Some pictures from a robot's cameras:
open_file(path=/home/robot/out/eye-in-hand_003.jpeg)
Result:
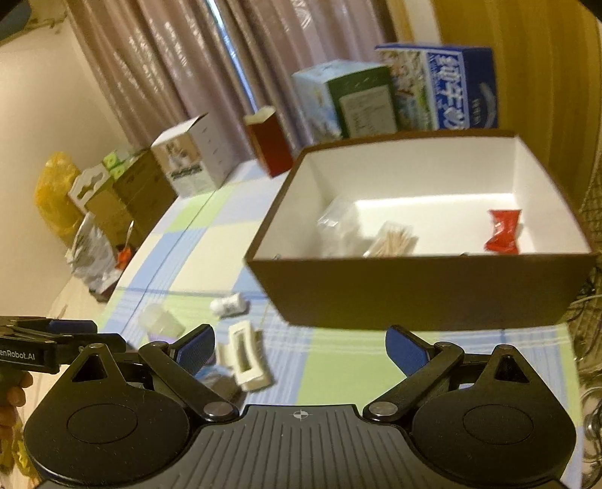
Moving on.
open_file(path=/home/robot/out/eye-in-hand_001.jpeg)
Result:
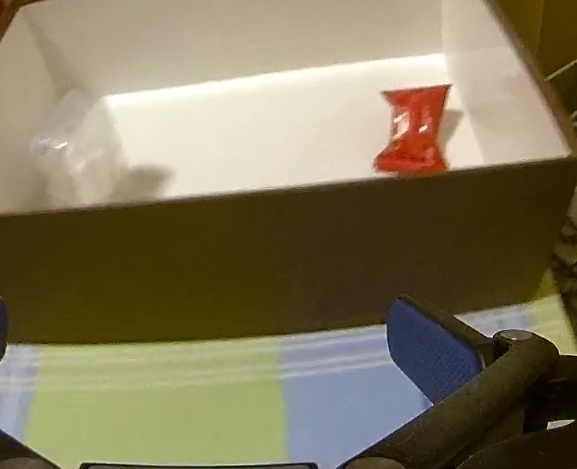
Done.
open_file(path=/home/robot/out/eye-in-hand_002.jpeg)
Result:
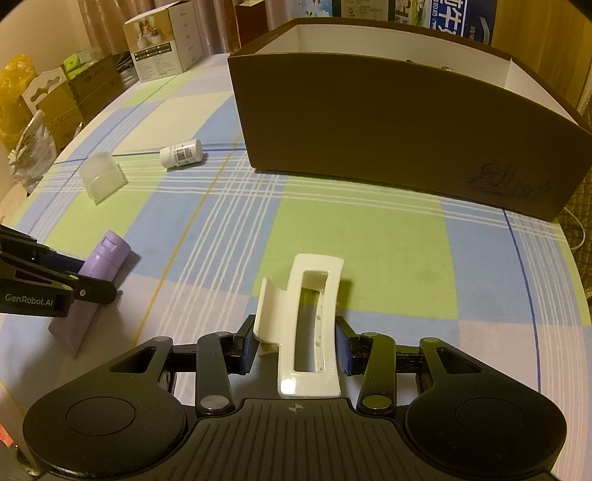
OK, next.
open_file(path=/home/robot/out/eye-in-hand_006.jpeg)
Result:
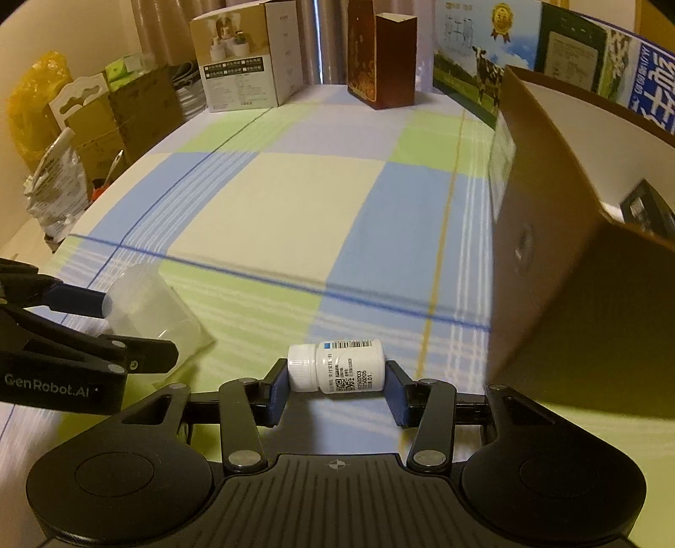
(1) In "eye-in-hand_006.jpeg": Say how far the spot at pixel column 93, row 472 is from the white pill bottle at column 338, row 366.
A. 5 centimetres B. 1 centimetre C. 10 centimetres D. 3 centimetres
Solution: C. 10 centimetres
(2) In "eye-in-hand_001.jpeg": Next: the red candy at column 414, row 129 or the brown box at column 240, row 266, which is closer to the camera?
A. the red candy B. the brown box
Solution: B. the brown box
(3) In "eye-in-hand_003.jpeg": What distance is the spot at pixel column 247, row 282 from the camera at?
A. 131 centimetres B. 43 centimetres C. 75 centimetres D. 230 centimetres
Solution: B. 43 centimetres
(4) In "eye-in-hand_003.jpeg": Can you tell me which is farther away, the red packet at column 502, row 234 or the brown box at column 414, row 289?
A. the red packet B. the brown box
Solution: A. the red packet
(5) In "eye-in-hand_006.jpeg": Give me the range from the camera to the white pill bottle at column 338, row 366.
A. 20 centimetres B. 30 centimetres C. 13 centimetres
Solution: C. 13 centimetres
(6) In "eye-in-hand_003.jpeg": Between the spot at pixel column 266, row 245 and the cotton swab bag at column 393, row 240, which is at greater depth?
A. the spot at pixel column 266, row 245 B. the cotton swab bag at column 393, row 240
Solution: B. the cotton swab bag at column 393, row 240
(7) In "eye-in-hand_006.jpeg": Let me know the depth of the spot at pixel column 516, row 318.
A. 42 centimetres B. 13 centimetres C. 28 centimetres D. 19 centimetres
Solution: B. 13 centimetres
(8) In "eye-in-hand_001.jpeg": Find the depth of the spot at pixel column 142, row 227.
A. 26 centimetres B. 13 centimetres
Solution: A. 26 centimetres
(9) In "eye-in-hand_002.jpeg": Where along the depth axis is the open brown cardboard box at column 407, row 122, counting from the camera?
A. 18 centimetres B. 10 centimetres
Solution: A. 18 centimetres
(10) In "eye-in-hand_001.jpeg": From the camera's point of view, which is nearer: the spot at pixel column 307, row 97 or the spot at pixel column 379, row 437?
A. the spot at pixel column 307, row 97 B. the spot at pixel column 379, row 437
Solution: B. the spot at pixel column 379, row 437
